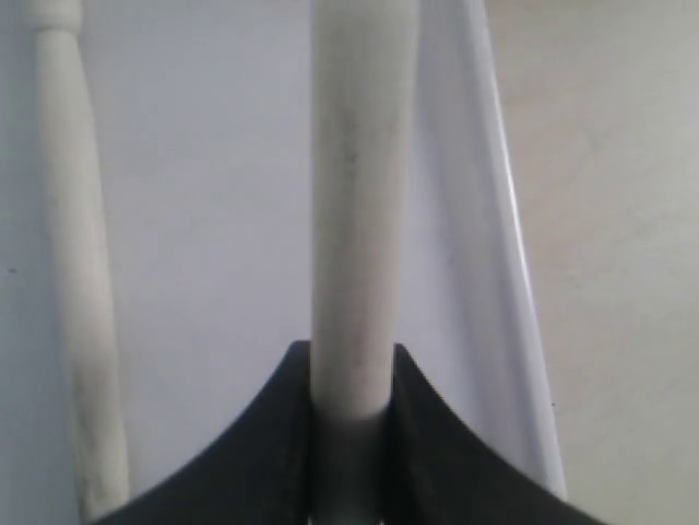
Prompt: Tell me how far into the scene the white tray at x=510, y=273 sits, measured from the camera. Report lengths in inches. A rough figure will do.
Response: The distance from the camera to the white tray at x=510, y=273 is 7in.

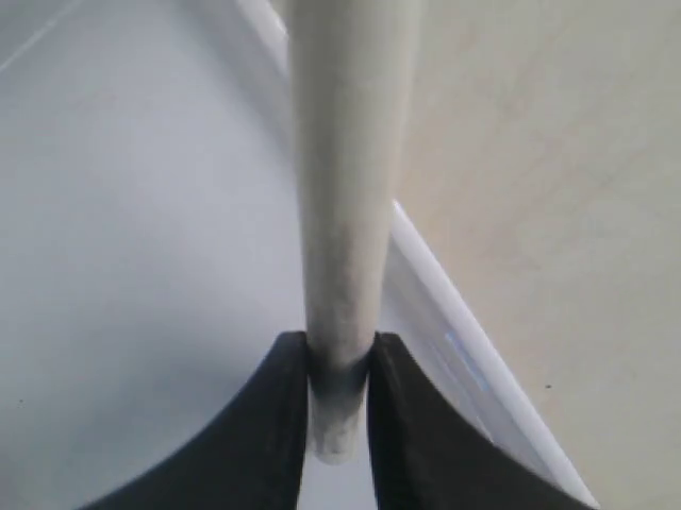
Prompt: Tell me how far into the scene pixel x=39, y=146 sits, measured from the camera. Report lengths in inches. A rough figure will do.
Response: The distance from the camera to pixel x=39, y=146 is 6in.

